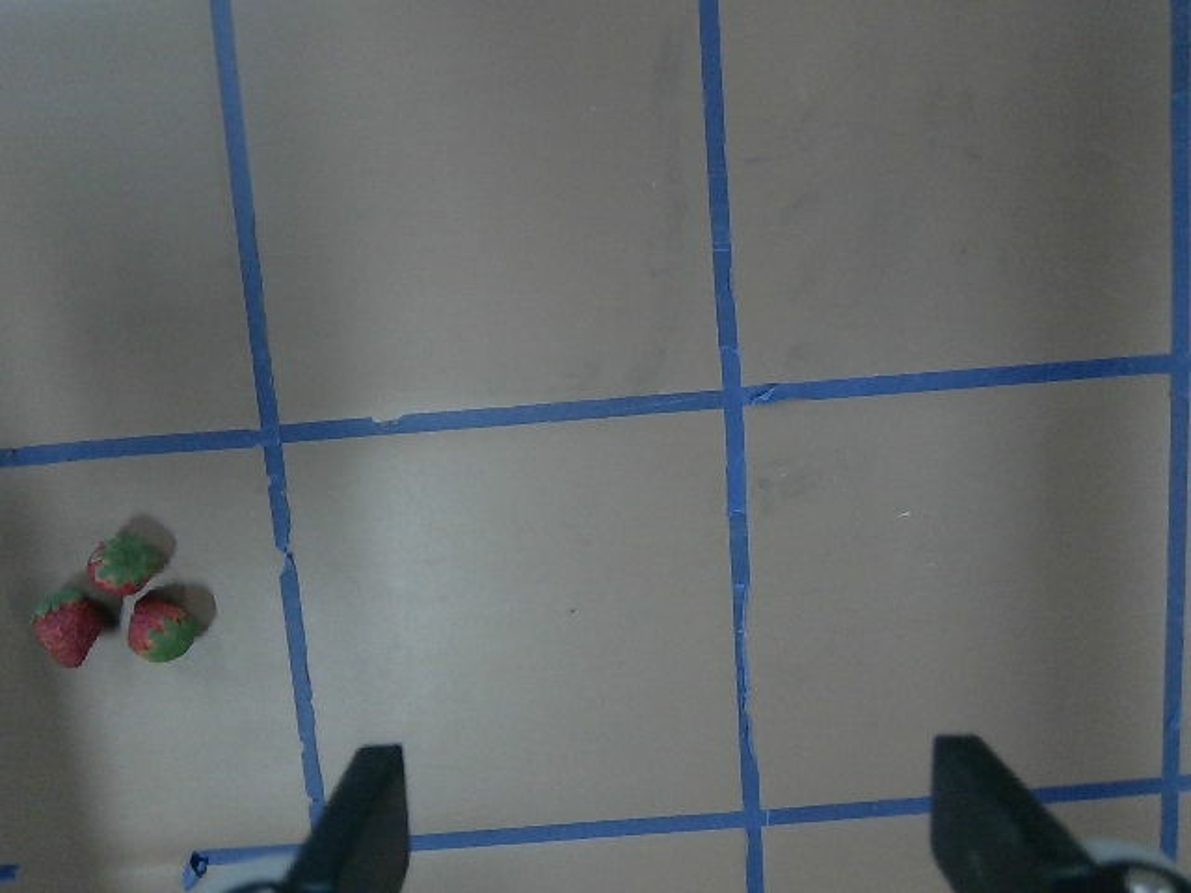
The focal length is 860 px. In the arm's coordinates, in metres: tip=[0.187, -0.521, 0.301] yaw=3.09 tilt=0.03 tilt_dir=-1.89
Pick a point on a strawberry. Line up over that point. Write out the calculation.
Strawberry: at (67, 618)
Spot straight below the gripper: (622, 516)
Error right in the image ≈ -0.287 m
Error up in the image ≈ -0.043 m
Image right, in the arm's axes = (cos(yaw), sin(yaw)) = (cos(3.09), sin(3.09)) = (-0.999, 0.052)
Image up, in the arm's axes = (-sin(yaw), cos(yaw)) = (-0.052, -0.999)
Move = error right × image right + error up × image up = -0.287 × (-0.999, 0.052) + (-0.043) × (-0.052, -0.999) = (0.289, 0.028) m
Target = tip + move = (0.187, -0.521) + (0.289, 0.028) = (0.476, -0.493) m
Length of the move = √(0.289² + 0.028²) = 0.290 m
Already lined up (within 0.02 m)? 0.290 ≥ 0.02, so no
